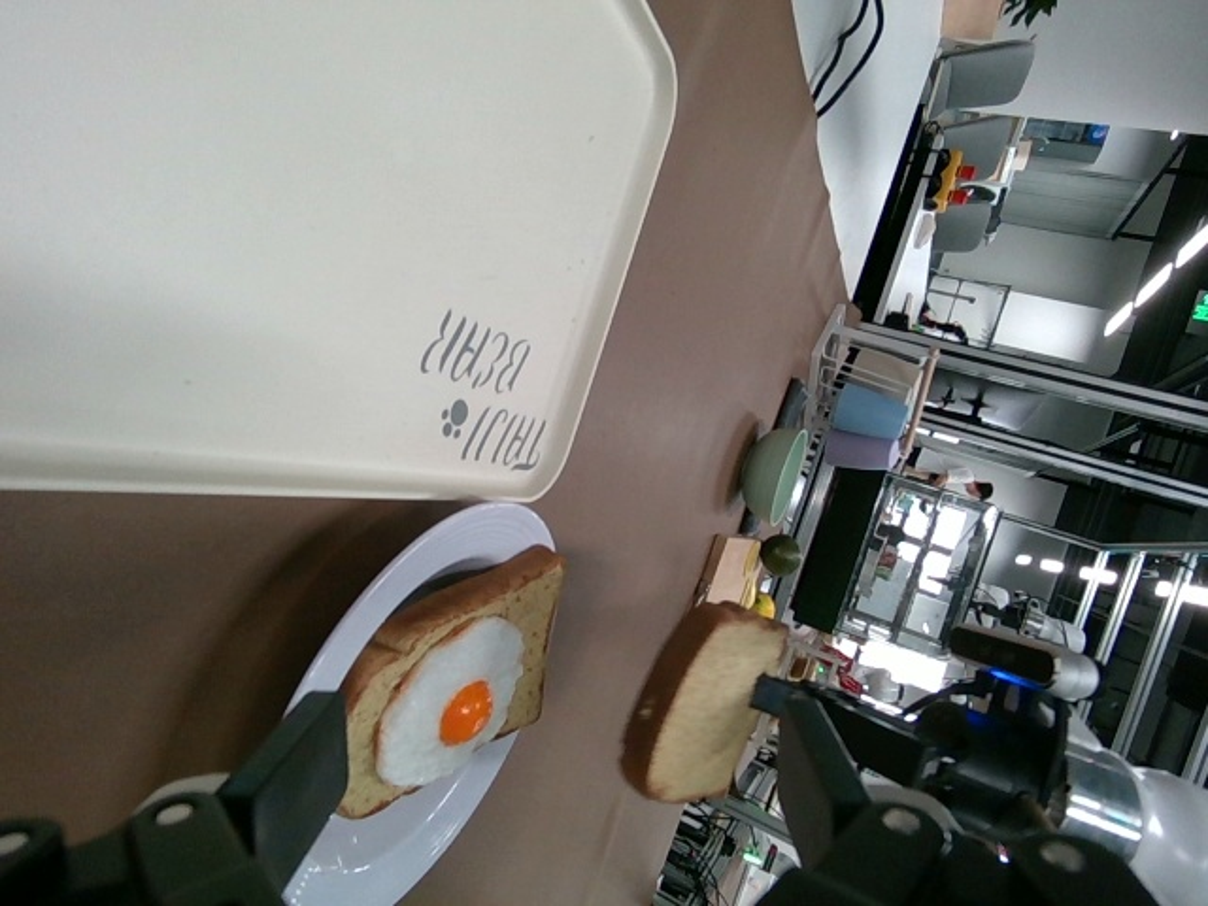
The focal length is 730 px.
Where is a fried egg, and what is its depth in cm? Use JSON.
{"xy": [446, 708], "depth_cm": 34.5}
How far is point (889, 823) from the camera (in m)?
0.105
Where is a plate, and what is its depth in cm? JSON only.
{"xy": [370, 859], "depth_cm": 35.6}
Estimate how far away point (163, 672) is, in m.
0.246
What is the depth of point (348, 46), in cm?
23.4
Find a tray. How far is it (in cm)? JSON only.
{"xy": [316, 240], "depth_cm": 24.7}
